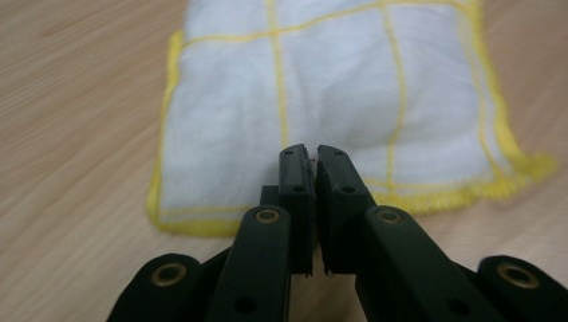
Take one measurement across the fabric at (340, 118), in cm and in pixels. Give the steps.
Physical span ≈ 14.9 cm
Opposite edges: (162, 118), (505, 118)
Apparent span = 505 − 162 = 343 px
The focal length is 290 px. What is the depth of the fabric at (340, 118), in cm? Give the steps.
Depth = focal length × physical span ÷ apparent span = 290 × 14.9 ÷ 343 = 12.6 cm
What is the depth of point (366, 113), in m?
0.113
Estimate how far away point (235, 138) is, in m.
0.112
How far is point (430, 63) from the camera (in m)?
0.134
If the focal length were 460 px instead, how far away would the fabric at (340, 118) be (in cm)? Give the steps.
Depth = focal length × physical span ÷ apparent span = 460 × 14.9 ÷ 343 = 20.0 cm
